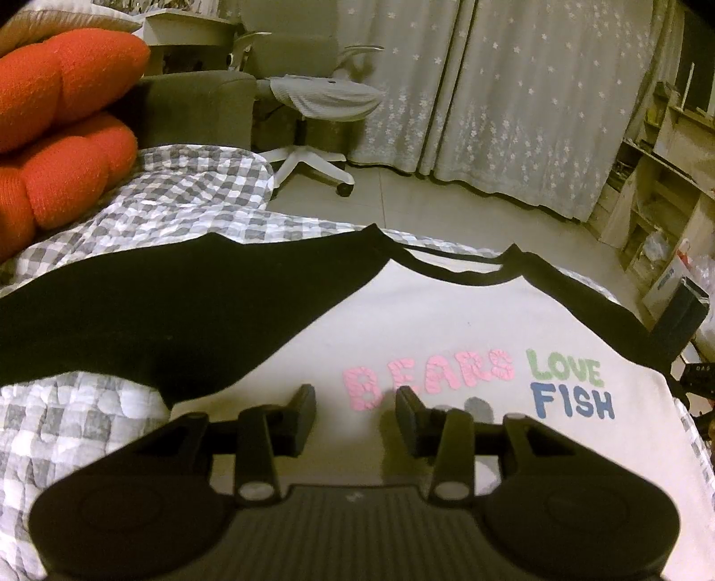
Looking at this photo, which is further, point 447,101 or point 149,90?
point 447,101

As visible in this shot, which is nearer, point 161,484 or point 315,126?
point 161,484

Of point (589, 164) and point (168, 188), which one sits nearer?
point (168, 188)

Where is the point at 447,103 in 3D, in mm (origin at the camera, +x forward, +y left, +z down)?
(1358, -458, -1039)

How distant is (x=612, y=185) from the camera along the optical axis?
4.996 feet

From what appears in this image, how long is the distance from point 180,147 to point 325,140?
1267 mm

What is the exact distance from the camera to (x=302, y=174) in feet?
4.643

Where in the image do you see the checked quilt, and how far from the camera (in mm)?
[90,425], 122 mm

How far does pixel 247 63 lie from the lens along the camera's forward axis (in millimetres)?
1002

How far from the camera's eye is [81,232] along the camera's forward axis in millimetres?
247

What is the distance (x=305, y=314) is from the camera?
20.1 cm

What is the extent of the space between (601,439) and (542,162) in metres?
1.851

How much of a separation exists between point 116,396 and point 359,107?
1.225m

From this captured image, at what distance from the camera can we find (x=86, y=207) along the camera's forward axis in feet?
0.876

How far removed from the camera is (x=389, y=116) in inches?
57.15

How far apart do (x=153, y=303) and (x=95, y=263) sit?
75 mm

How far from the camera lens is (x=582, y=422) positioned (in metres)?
0.172

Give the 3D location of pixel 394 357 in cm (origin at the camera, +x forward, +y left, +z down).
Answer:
(19.2, -2.4, 2.5)
